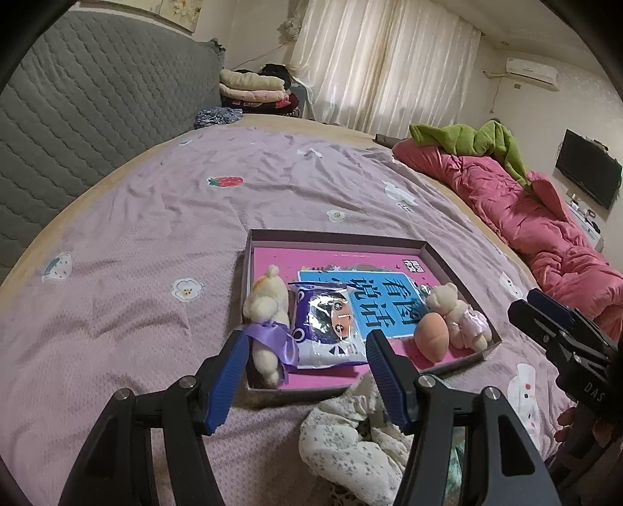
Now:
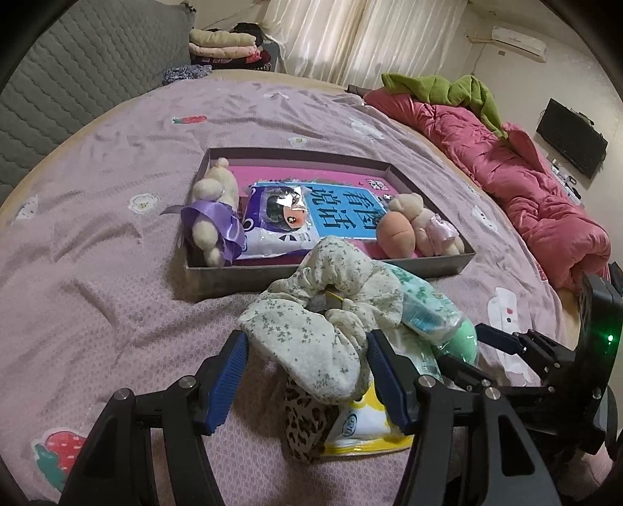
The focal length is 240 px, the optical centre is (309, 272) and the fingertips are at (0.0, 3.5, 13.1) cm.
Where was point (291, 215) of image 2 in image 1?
[338, 323]
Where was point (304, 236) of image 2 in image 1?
[351, 348]
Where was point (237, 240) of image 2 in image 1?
[294, 362]
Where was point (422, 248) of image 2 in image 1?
[454, 342]
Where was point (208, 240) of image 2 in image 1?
[270, 368]
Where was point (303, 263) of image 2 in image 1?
[354, 386]
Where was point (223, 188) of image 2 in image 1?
[277, 304]
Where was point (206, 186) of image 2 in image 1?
[264, 309]
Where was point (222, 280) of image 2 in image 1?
[279, 397]
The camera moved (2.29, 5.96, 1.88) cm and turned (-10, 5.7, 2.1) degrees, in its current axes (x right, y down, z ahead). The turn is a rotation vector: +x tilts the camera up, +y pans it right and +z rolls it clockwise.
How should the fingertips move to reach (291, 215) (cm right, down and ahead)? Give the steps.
In image 1: (338, 323)
Lens distortion: small
Without the rotation = (338, 323) rotated by (10, -5.7, -2.1) degrees = (315, 280)
Parallax in y = 280 - 215 = 65 px
Pixels from centre = 280 - 272 = 8 px
Depth = (focal length · move down - pixels from centre · move ahead) / parallax = (240 · 5.96 - 8 · 1.88) / 65 = (1430.4 - 15.04) / 65 = 1415.36 / 65 = 21.8 cm
Right of the camera = (x - centre x) · depth / focal length = (291 - 309) · 21.8 / 240 = -1.6 cm
Down from the camera = (y - centre y) · depth / focal length = (215 - 272) · 21.8 / 240 = -5.2 cm
From the fingertips = (right, down, depth) - fingertips = (-1.6, -5.2, 21.8) - (0.0, 3.5, 13.1) = (-1.6, -8.7, 8.7) cm
Would the fingertips close on that exact spot? no
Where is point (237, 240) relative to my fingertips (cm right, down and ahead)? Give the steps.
In image 1: (294, 362)
Lens distortion: too large to triangulate
Depth ≈ 16.0 cm
Right of the camera = (x - centre x) · depth / focal length = (237 - 309) · 16.0 / 240 = -4.8 cm
Down from the camera = (y - centre y) · depth / focal length = (240 - 272) · 16.0 / 240 = -2.1 cm
From the fingertips = (right, down, depth) - fingertips = (-4.8, -2.1, 16.0) - (0.0, 3.5, 13.1) = (-4.8, -5.6, 2.9) cm
Would the fingertips close on that exact spot? no
